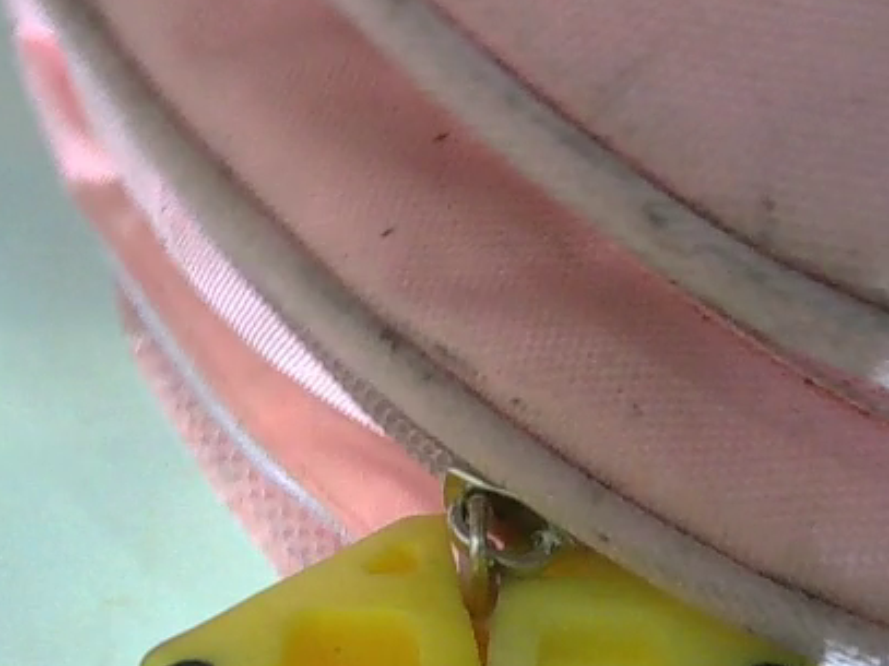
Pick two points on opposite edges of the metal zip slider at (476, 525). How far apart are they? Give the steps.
Physical span ≈ 1.1 cm
Opposite edges: (444, 488), (520, 576)
Apparent span = √((520 - 444)² + (576 - 488)²) = 116 px
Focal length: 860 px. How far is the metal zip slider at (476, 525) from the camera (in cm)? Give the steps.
Distance = focal length × physical span / apparent span = 860 × 1.1 / 116 = 8.2 cm
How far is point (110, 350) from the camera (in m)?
0.289
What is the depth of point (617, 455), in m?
0.069
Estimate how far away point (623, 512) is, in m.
0.069
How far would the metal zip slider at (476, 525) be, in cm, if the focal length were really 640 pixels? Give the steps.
Distance = focal length × physical span / apparent span = 640 × 1.1 / 116 = 6.1 cm
